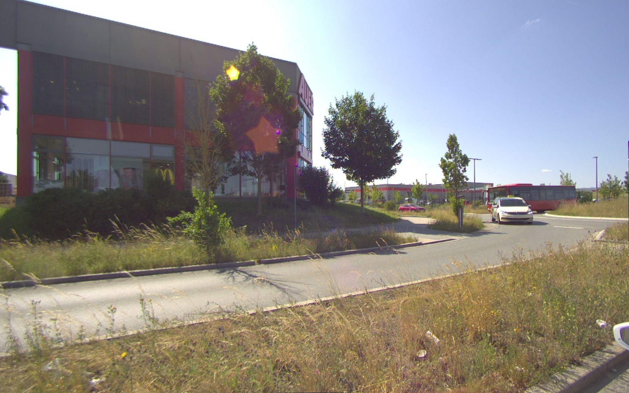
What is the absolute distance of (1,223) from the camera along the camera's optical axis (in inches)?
490

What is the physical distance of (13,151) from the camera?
17.7 m

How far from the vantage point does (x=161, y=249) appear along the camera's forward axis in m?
8.10

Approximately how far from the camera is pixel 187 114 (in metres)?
9.48

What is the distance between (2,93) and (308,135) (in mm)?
23317

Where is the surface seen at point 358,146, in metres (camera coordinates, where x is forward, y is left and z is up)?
(20.48, -2.65, 3.17)

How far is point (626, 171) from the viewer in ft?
40.0

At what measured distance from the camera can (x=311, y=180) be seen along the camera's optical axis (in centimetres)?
2325

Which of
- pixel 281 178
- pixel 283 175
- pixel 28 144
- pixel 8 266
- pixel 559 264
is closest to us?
pixel 559 264

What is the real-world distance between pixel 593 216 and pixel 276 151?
20.9 m

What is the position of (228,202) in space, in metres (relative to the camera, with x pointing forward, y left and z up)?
(20.42, 5.59, -0.24)

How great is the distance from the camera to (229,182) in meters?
26.8

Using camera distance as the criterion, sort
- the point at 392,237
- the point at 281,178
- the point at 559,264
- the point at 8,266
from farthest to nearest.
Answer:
1. the point at 281,178
2. the point at 392,237
3. the point at 8,266
4. the point at 559,264

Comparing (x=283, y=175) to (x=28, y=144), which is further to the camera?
(x=283, y=175)

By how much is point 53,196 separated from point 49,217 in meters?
0.83

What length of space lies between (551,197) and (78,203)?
140ft

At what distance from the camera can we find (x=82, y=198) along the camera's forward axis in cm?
1236

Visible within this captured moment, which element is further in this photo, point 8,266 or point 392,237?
point 392,237

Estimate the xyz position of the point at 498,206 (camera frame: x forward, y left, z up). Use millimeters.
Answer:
(20426, -11493, -470)

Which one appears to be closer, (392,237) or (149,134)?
(392,237)

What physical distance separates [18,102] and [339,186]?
2018cm

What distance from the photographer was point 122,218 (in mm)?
13700

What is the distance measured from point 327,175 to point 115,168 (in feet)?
46.2
